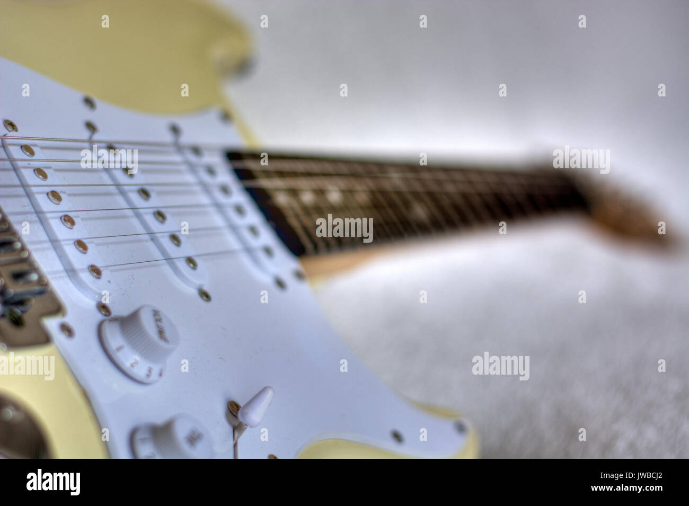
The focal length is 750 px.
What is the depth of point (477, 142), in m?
0.637
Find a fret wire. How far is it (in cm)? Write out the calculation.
Pixel: (379, 210)
Opposite edges: (341, 161), (398, 236)
Apparent size = sqrt((398 - 341)**2 + (236 - 161)**2) = 94 px
Real size ~ 5.4 cm
Distance from the camera = focal length * real size / apparent size = 750 * 5.4 / 94 = 43.1 cm
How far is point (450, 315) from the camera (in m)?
0.476
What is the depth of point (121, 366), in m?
0.276
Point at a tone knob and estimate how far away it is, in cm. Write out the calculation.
Pixel: (173, 440)
Opposite edges: (131, 441), (210, 439)
Apparent size = sqrt((210 - 131)**2 + (441 - 439)**2) = 79 px
Real size ~ 2.8 cm
Distance from the camera = focal length * real size / apparent size = 750 * 2.8 / 79 = 26.6 cm
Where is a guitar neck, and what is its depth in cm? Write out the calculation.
Pixel: (392, 198)
Opposite edges: (252, 195), (583, 198)
Apparent size = sqrt((583 - 252)**2 + (198 - 195)**2) = 331 px
Real size ~ 19.7 cm
Distance from the camera = focal length * real size / apparent size = 750 * 19.7 / 331 = 44.6 cm
